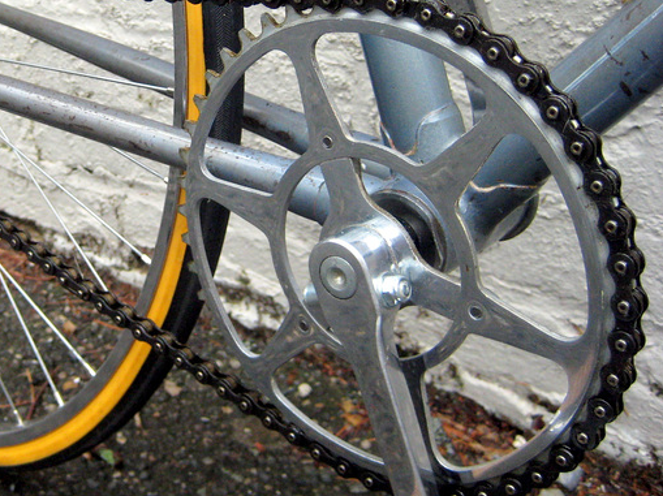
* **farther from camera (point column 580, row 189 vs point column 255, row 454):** point column 255, row 454
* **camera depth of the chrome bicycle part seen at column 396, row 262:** 508 mm
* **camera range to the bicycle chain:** 517 mm
